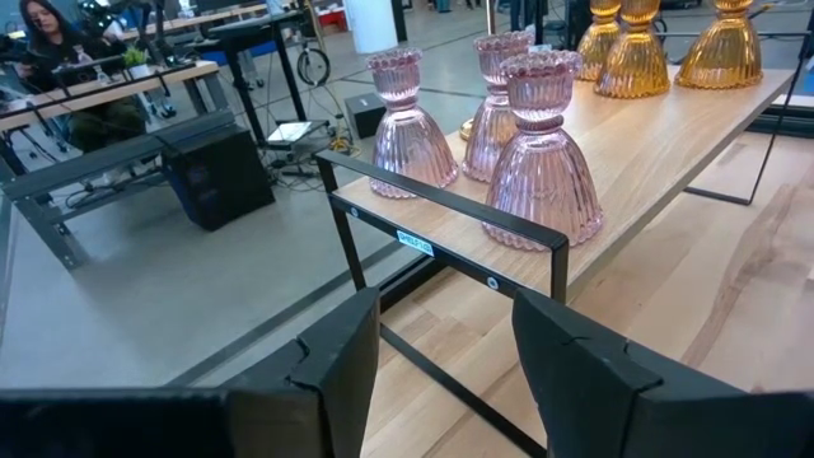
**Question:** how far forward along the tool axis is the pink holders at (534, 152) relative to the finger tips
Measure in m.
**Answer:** I'd say 0.132 metres.

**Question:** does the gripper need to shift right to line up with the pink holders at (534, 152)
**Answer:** yes

